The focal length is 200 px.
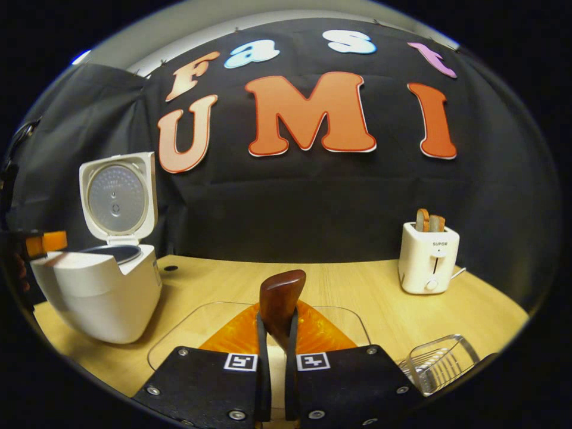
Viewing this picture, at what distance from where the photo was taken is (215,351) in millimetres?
62

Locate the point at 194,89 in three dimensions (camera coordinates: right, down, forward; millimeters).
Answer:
(-339, -548, 521)

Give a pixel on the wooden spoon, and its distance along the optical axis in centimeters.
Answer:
(281, 301), 10.0 centimeters

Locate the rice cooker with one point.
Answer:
(99, 286)

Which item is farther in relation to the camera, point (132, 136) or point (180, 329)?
point (132, 136)

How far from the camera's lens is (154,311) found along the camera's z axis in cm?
30.9

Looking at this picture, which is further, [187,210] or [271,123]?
[187,210]

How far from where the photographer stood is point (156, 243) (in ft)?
2.34

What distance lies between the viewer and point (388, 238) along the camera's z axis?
53.0cm

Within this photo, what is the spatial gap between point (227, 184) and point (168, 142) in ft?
1.10

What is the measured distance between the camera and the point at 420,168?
1.470 ft

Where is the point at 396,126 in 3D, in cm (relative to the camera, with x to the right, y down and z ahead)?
(32.1, -28.7, 43.0)

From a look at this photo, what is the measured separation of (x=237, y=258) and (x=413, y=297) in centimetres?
58.0

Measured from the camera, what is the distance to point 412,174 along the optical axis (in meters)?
0.46

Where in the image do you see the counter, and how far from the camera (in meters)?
[357, 298], 0.379 meters

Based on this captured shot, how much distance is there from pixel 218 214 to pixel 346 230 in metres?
0.42

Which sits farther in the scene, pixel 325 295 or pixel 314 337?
pixel 325 295

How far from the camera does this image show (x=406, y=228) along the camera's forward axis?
1.460ft

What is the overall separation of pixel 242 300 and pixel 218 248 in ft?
1.01

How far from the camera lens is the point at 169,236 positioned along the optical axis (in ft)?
2.29
